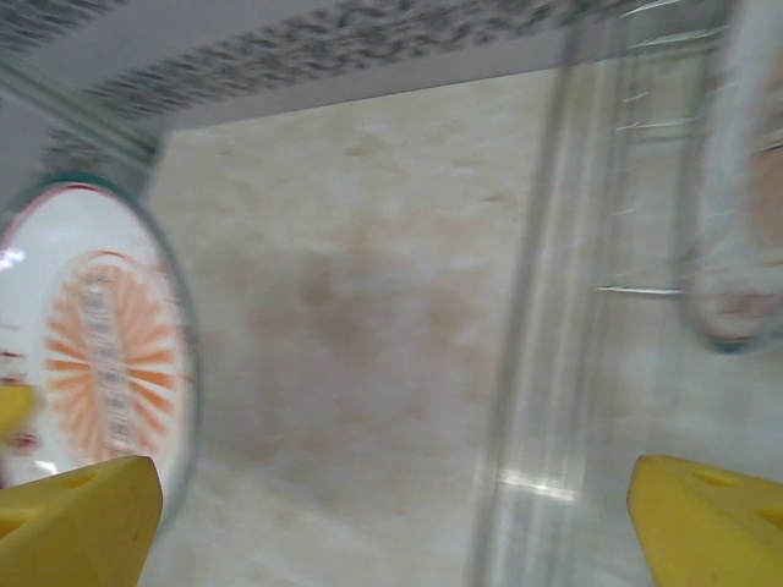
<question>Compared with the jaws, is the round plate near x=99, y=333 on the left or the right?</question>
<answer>Left</answer>
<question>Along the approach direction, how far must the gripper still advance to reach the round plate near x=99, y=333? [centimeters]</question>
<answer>15.9 cm</answer>
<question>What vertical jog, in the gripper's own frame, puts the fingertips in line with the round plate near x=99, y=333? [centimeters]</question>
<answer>Down: 5.8 cm</answer>
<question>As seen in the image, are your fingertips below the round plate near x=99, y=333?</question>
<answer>Yes</answer>
